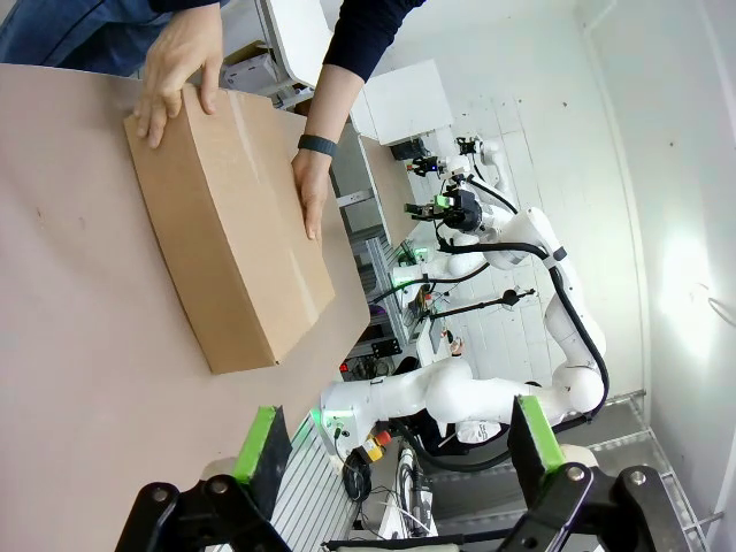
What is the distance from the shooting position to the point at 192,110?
16.22 inches

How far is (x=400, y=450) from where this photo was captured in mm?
1371

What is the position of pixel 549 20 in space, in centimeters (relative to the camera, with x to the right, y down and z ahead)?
(144.4, -231.7, 273.7)

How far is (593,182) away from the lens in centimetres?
313.0

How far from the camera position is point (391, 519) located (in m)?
1.08

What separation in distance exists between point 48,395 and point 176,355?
7.30 inches

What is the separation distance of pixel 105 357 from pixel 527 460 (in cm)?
40.3

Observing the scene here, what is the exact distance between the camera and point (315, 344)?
83.3 centimetres

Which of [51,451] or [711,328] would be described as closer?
[51,451]

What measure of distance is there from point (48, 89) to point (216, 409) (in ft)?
1.47

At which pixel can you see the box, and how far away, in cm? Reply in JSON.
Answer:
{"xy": [231, 230], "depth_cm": 45.1}

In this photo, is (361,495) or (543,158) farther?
(543,158)

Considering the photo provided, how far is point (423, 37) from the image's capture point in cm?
301.8

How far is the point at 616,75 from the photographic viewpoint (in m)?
2.62

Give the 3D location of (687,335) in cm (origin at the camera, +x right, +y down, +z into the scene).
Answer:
(241.5, 29.7, 260.3)

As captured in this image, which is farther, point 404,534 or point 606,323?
point 606,323

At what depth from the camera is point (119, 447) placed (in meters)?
0.34

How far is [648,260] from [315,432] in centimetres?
330.9
